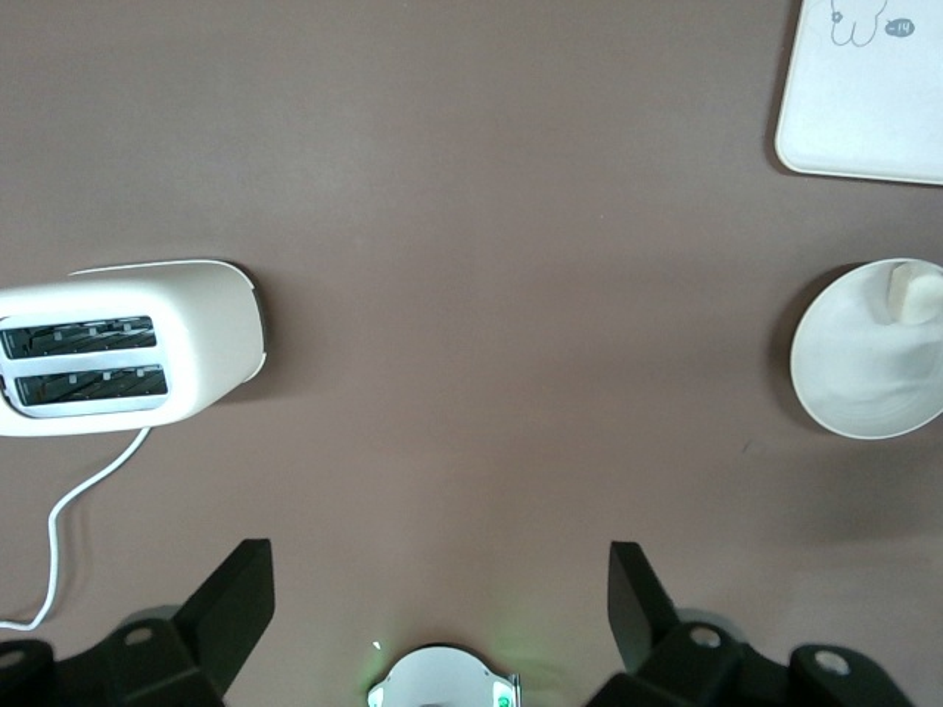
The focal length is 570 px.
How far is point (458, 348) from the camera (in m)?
0.63
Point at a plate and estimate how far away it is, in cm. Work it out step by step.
Pixel: (865, 368)
Endpoints: (866, 264), (866, 438)
Span in the image = 438 - 264 = 174 px
Actual span ~ 19.9 cm
Distance from the camera = focal length * actual span / span in the image = 570 * 19.9 / 174 = 65.2 cm
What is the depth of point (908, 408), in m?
0.64
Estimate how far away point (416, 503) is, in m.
0.68
